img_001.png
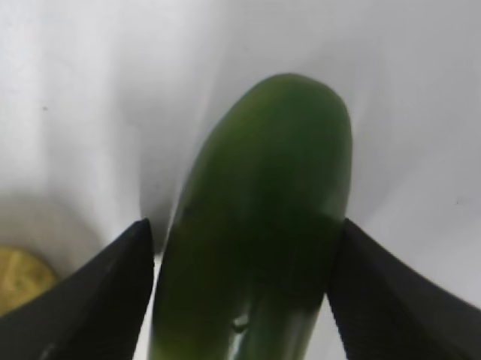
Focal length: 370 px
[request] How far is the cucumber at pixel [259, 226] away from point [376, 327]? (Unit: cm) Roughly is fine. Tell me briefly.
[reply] Looks like 3 cm.
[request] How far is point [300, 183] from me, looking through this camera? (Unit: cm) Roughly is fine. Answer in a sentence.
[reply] Its depth is about 10 cm.
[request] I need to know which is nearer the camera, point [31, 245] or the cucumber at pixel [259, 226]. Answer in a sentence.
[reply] The cucumber at pixel [259, 226] is nearer the lens.
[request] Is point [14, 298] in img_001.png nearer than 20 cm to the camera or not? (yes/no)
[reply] Yes
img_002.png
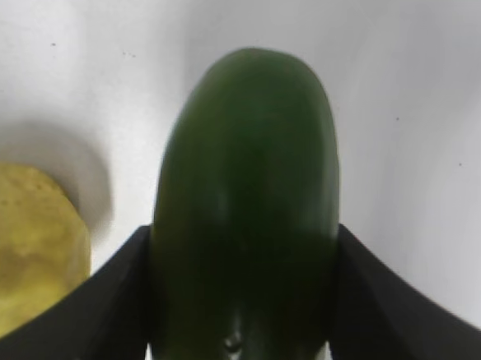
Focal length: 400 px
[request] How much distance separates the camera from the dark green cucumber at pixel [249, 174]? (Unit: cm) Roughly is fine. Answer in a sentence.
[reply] That's 9 cm.
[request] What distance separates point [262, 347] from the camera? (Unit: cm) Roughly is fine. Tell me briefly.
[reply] Roughly 9 cm.
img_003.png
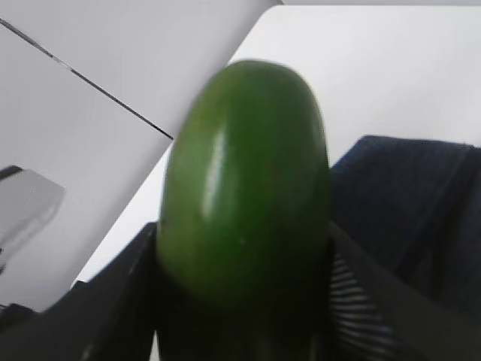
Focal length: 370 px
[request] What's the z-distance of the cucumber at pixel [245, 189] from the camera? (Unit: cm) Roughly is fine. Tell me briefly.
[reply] Somewhere near 8 cm.
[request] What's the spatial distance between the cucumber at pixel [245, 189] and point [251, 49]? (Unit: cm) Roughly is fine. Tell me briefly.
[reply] About 60 cm, straight-line.
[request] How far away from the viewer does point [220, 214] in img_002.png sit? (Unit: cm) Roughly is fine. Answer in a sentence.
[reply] The depth is 9 cm.
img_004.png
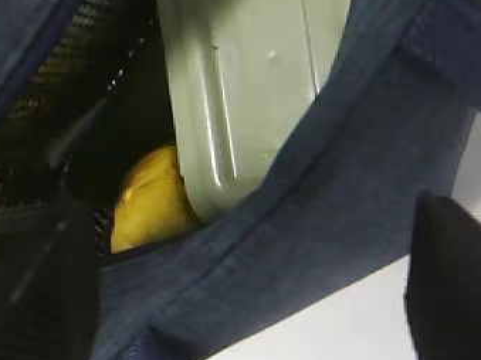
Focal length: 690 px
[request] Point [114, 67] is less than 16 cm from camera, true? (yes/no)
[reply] No
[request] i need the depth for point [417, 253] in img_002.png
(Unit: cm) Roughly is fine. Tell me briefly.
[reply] About 18 cm from the camera.
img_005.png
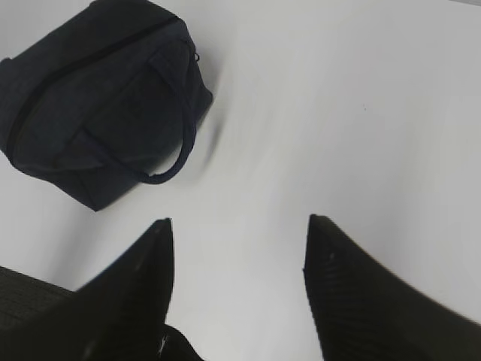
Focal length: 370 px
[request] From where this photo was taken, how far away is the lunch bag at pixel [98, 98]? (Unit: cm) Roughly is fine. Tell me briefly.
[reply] Around 37 cm.
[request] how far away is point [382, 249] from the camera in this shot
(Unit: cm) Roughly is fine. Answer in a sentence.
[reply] The camera is 47 cm from point [382, 249].
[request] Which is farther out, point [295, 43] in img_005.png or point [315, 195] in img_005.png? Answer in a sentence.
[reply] Point [295, 43] in img_005.png is further.
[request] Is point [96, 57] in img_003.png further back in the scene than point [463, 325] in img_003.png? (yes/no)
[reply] Yes
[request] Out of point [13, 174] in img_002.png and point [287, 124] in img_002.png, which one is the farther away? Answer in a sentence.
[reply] Point [13, 174] in img_002.png is farther.
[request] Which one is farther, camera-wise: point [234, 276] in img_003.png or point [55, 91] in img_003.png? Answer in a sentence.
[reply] Point [55, 91] in img_003.png is the farther one.
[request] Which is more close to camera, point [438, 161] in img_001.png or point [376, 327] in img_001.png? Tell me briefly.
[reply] Point [376, 327] in img_001.png.
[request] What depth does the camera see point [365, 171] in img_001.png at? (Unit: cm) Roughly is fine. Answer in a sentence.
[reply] The camera is 12 cm from point [365, 171] in img_001.png.
